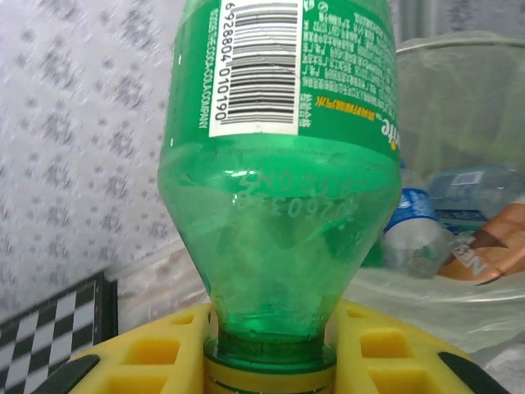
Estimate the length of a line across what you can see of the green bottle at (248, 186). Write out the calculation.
Real span ≈ 5.6 cm
Edges: (158, 186), (400, 186)
Span in the image = 400 - 158 = 242 px
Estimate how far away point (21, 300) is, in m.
0.656
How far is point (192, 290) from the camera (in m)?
0.562
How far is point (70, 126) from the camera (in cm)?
45.9
